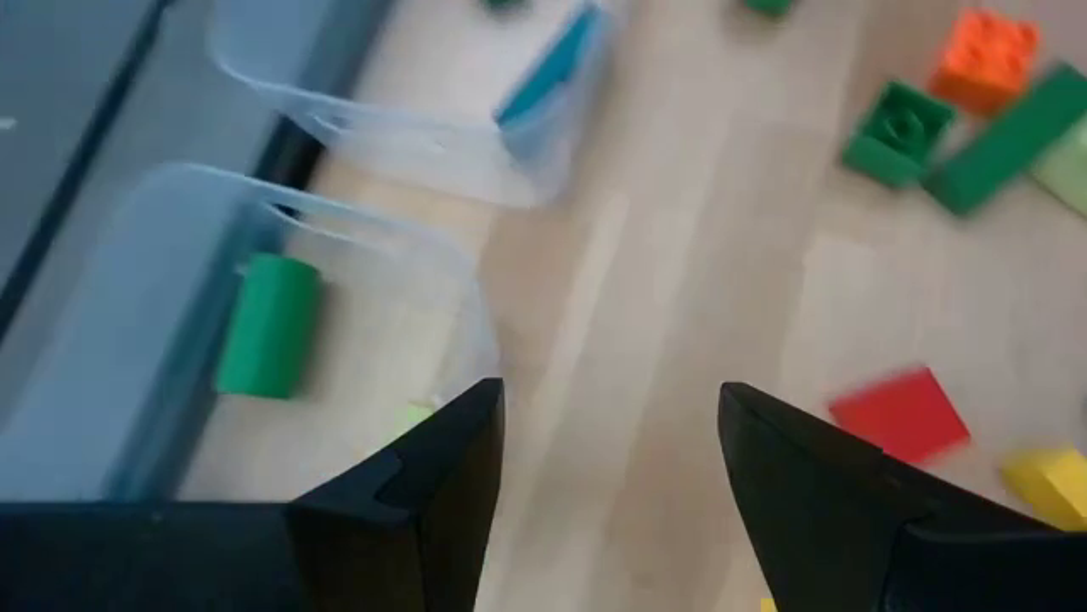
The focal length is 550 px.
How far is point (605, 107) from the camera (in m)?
0.273
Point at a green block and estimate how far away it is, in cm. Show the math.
Position in the image: (265, 327)
Edge pixels: (256, 394), (289, 257)
Size in pixels = sqrt((289 - 256)^2 + (394 - 257)^2) = 141 px
Actual size: about 6.1 cm
Distance from the camera = focal length * actual size / size in pixels = 550 * 6.1 / 141 = 23.8 cm
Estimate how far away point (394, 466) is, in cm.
6.9
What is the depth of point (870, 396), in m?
0.198
